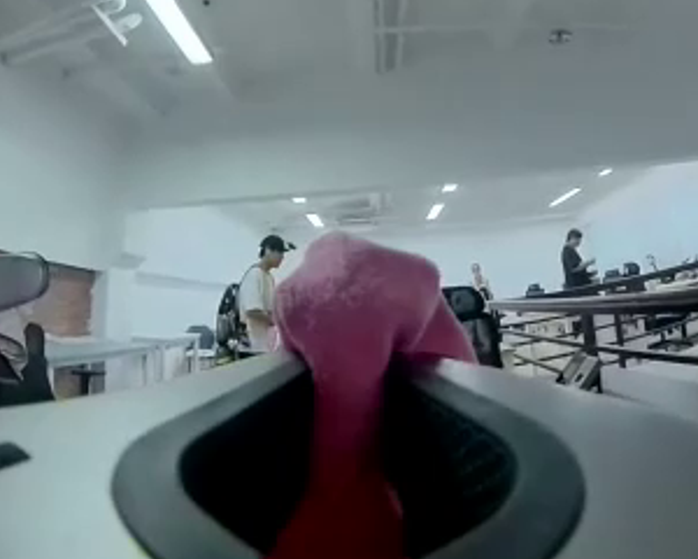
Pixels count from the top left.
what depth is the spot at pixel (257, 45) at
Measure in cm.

Around 269.7 centimetres

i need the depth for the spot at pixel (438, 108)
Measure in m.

Around 3.104 metres

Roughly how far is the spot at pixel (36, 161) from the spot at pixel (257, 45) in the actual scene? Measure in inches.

Around 88.6 inches

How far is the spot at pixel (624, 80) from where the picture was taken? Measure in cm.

Around 287.5 centimetres

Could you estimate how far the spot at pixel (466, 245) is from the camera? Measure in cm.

Around 708.2 centimetres

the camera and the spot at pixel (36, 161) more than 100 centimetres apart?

Yes

